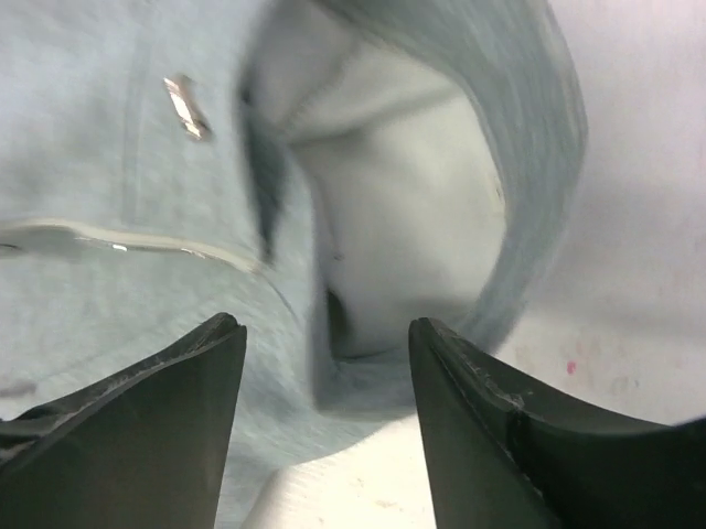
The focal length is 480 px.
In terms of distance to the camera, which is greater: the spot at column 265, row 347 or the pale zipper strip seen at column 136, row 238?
spot at column 265, row 347
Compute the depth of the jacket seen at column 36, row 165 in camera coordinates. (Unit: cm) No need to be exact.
22
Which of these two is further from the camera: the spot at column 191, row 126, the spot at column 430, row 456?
spot at column 191, row 126
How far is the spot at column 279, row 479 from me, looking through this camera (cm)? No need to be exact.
28
